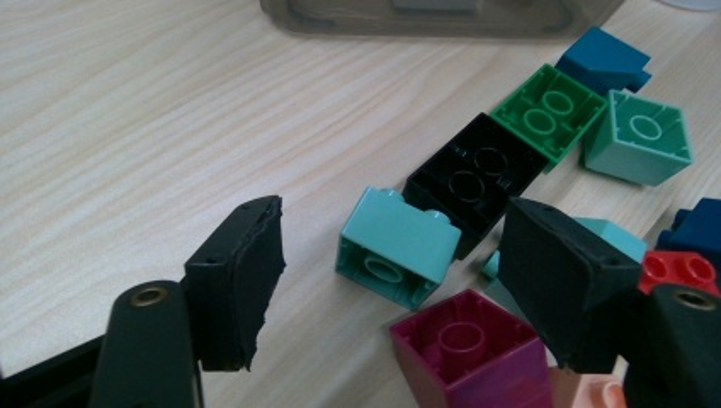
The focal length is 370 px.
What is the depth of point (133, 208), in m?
0.136
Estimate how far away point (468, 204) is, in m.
0.127
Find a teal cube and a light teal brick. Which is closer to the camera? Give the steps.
Teal cube: at (640, 138), depth ≈ 15.3 cm
Light teal brick: at (398, 245), depth ≈ 10.4 cm
Depths: 10.4 < 15.3
Closer: light teal brick
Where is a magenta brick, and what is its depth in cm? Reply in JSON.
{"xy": [471, 347], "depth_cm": 10.8}
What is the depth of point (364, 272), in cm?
12.8
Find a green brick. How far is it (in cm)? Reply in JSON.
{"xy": [551, 109], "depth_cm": 15.2}
